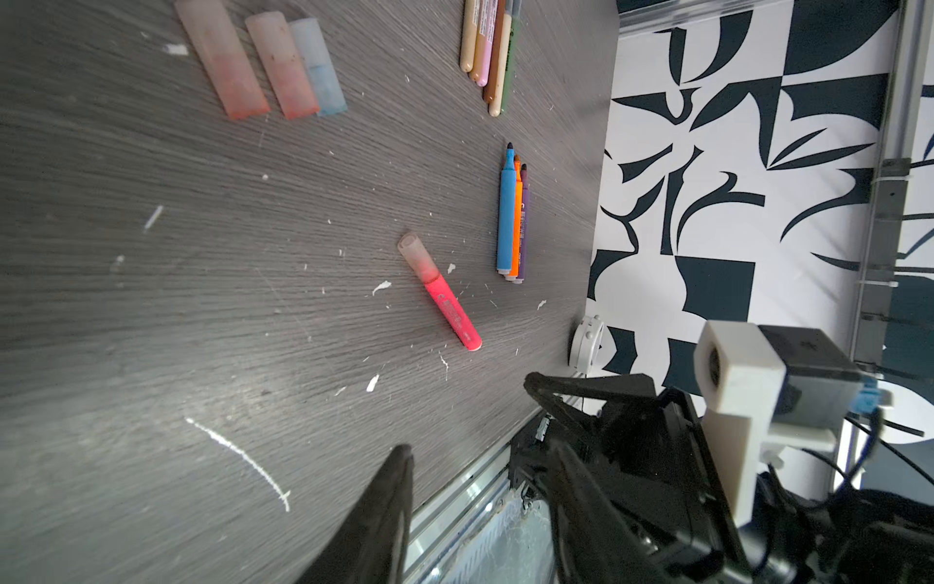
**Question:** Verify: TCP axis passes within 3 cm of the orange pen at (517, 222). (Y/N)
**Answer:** N

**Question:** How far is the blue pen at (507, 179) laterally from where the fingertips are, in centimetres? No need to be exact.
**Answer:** Should be 3 cm to the right.

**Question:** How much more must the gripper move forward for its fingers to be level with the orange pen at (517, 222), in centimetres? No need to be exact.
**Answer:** Close to 27 cm.

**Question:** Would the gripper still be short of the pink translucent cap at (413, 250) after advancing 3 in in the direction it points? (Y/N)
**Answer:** Y

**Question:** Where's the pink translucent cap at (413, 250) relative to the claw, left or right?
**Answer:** Left, as far as I can tell.

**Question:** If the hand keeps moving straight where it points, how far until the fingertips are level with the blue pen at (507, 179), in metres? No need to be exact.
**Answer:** Approximately 0.27 m.

